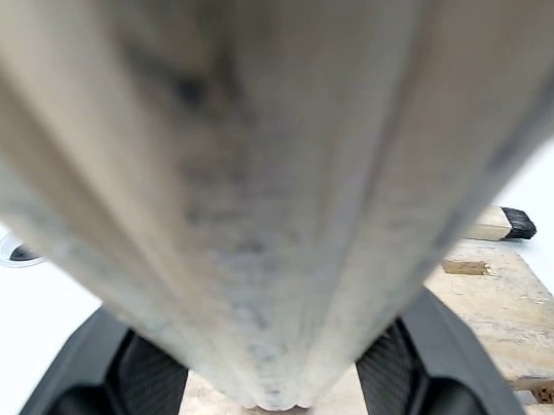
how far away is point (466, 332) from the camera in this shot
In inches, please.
2.3
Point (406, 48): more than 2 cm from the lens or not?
Yes.
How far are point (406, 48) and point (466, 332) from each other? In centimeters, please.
5.4
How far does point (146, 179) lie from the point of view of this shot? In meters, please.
0.038
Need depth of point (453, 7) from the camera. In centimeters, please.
3.1
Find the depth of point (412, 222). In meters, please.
0.042
